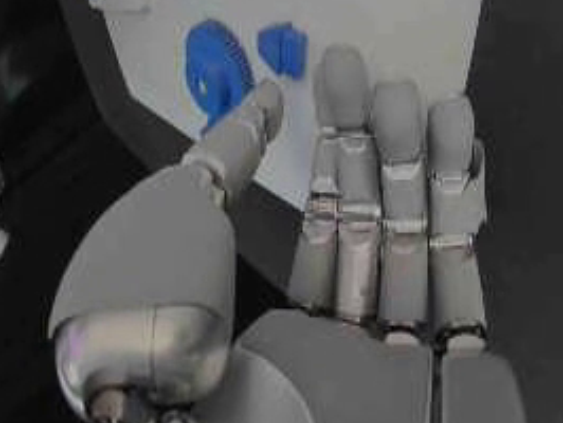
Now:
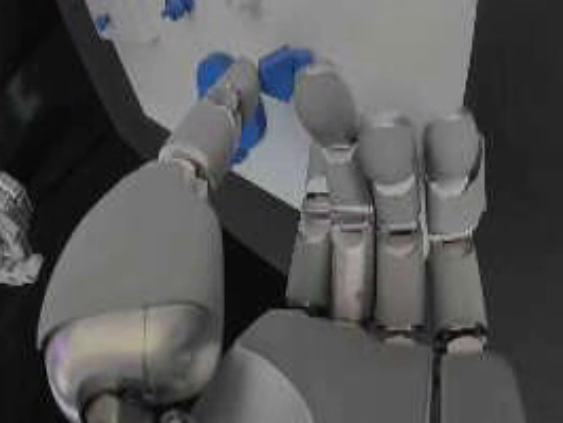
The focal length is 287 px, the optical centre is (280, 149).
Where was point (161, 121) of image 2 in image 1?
[145, 101]
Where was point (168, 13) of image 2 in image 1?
out of view
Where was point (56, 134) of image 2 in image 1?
[39, 110]
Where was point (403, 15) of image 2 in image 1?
out of view
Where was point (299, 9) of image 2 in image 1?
out of view
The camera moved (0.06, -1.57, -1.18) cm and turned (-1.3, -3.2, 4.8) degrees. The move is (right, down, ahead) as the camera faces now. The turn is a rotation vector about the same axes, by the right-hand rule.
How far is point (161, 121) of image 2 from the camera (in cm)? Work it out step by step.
Same point in image 1: (145, 101)
Lens distortion: too large to triangulate
Estimated depth ≈ 36.3 cm
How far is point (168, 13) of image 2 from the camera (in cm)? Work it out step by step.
Same point in image 1: out of view, so can't triangulate
Estimated depth ≈ 17.1 cm
